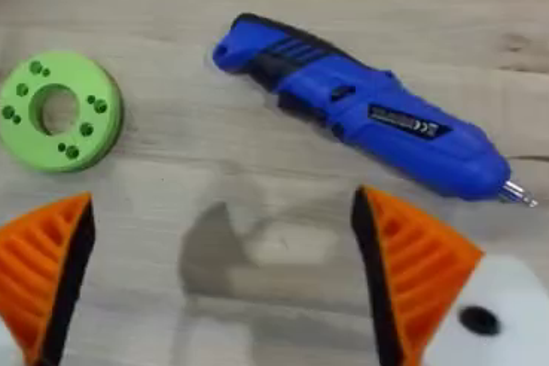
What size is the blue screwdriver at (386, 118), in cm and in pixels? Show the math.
Physical size ≈ 23.4 cm
Opposite edges: (228, 30), (533, 200)
Size in the image = √((533 − 228)² + (200 − 30)²) = 349 px
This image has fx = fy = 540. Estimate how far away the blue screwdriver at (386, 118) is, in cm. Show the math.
Depth = focal length × physical size ÷ size in the image = 540 × 23.4 ÷ 349 = 36.2 cm
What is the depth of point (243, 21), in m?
0.367
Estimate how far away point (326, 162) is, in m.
0.383
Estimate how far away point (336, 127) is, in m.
0.353
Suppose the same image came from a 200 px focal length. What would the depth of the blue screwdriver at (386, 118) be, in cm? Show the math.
Depth = focal length × physical size ÷ size in the image = 200 × 23.4 ÷ 349 = 13.4 cm
